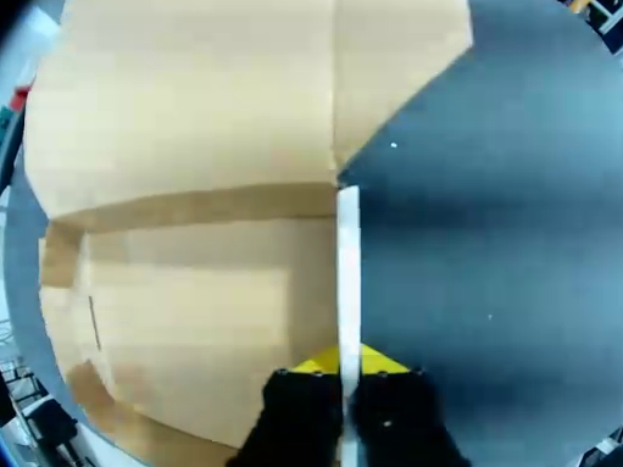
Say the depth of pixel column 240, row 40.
Approximately 14.8 centimetres.
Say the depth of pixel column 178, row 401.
Approximately 12.1 centimetres.
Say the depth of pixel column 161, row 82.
Approximately 14.8 centimetres.
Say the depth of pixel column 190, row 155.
Approximately 13.3 centimetres.
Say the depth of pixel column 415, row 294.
Approximately 11.5 centimetres.
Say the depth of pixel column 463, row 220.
Approximately 11.5 centimetres.
